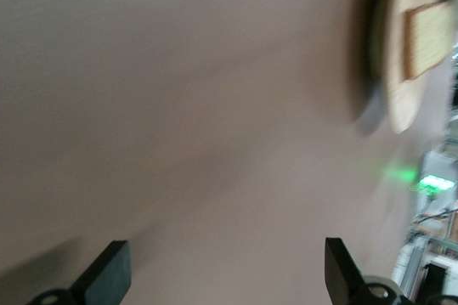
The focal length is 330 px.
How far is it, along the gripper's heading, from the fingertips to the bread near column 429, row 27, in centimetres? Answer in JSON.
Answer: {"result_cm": 30.8}
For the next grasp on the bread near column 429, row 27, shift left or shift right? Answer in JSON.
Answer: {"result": "right"}
